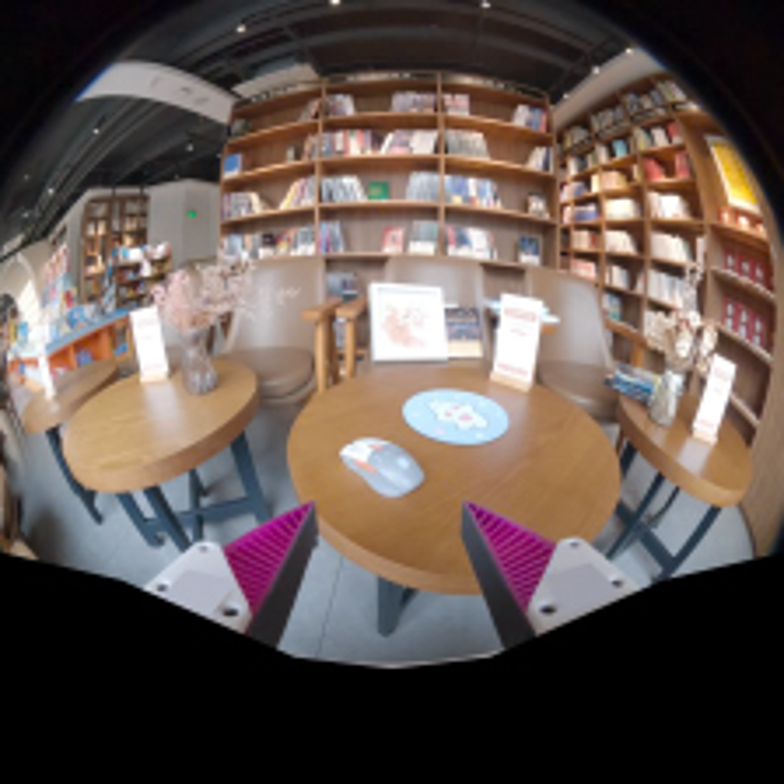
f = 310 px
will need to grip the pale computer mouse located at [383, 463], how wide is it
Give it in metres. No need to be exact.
About 0.06 metres

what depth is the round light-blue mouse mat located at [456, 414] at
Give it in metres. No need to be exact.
About 0.57 metres

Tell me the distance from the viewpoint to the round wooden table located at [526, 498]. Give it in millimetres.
About 368 millimetres

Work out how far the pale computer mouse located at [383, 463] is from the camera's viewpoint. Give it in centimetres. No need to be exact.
About 39 centimetres

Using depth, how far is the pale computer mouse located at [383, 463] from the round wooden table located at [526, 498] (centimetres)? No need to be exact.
About 20 centimetres

